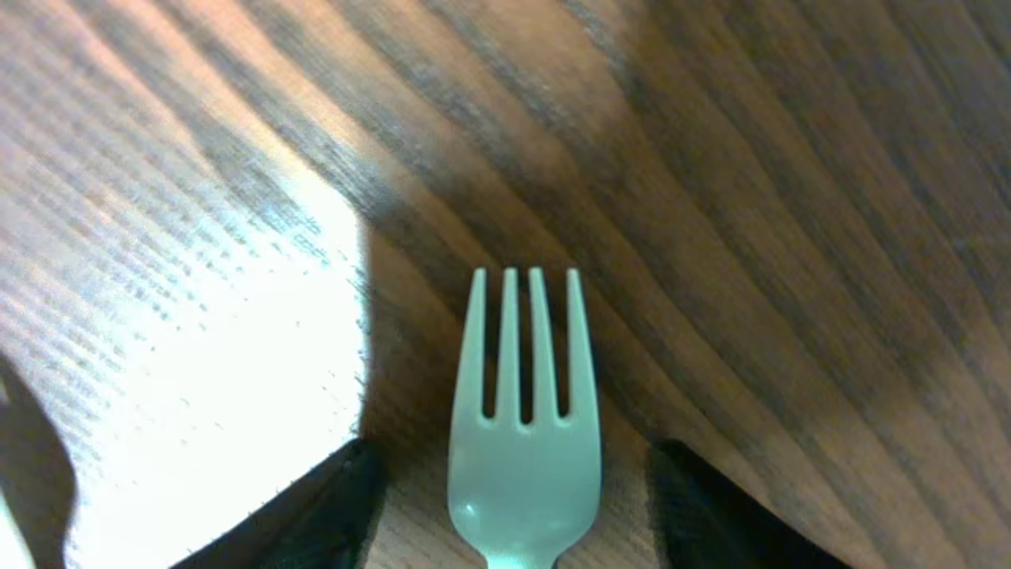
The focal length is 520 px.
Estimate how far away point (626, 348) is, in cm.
9.2
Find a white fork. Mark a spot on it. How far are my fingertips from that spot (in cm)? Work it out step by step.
Where the fingertips would meet: pixel (504, 467), depth ≈ 9.5 cm
White fork: pixel (525, 467), depth ≈ 8.4 cm
Forward = object depth - fingertip depth = 8.4 - 9.5 = -1.1 cm
Right of the fingertips ≈ 0.4 cm
Down from the fingertips ≈ -0.4 cm
Straight-line distance = sqrt(forward^2 + right^2 + down^2) = sqrt((-1.1)^2 + 0.4^2 + (-0.4)^2) = 1.2 cm
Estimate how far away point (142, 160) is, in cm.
7.9
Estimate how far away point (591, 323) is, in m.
0.090
